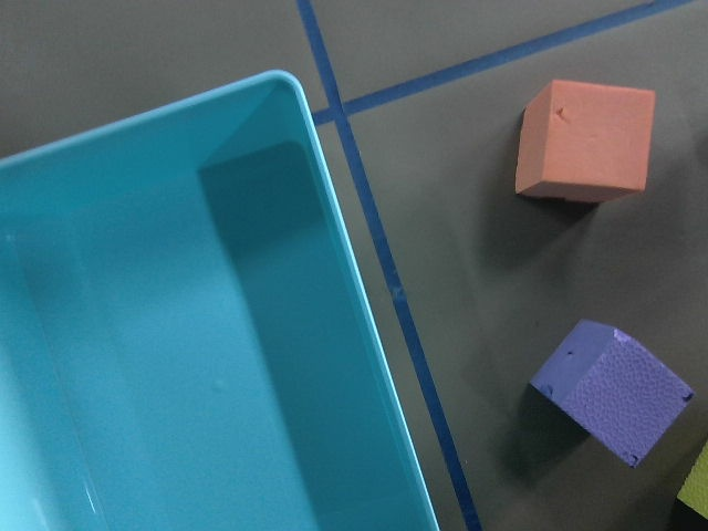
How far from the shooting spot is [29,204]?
337 millimetres

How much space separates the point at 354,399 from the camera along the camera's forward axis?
373mm

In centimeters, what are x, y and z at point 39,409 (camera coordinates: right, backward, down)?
(-22.3, -36.2, 10.0)

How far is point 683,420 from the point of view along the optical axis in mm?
372

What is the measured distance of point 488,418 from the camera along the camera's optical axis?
1.223 ft

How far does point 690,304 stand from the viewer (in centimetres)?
37.0

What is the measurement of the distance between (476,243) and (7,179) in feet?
0.97

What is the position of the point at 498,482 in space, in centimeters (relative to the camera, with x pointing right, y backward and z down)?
(10.4, -37.4, 15.6)

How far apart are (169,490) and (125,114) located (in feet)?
0.90

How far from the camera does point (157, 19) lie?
0.37m

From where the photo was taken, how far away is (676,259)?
0.37 m

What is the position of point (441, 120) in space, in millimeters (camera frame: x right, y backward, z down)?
(63, -369, -107)

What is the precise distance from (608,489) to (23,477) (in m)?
0.41

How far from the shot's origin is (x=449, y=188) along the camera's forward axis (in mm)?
370

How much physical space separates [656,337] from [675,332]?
0.047 ft

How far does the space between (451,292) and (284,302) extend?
12.1 cm

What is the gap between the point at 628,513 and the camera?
373mm

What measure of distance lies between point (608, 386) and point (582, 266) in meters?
0.09
